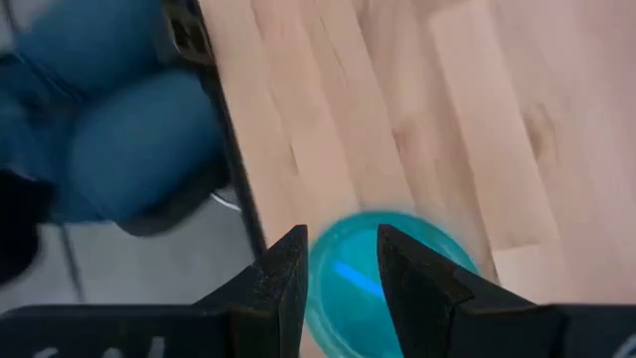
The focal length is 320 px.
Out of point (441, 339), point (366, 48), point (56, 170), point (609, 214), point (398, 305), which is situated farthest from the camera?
point (56, 170)

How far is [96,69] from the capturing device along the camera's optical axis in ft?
1.747

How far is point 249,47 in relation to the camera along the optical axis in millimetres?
315

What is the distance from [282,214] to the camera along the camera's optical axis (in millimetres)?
316

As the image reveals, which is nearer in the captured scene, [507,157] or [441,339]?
[441,339]

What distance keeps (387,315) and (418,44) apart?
0.746 feet

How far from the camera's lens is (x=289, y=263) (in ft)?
0.247

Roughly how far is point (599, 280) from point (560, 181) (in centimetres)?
7.3

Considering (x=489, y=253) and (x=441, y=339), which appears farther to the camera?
(x=489, y=253)

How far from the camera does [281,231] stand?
318 mm

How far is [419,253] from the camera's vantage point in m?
0.083

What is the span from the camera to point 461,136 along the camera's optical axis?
0.249 metres

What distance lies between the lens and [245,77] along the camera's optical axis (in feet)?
1.049

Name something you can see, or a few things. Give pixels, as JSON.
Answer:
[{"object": "blue plate", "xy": [379, 298]}]

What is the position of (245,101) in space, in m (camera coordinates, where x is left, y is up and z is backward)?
(0.070, 0.080, -0.322)

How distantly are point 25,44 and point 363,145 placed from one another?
61.3 cm

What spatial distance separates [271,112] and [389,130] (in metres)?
0.114

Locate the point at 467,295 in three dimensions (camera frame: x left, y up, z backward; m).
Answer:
(-0.029, -0.022, -0.061)
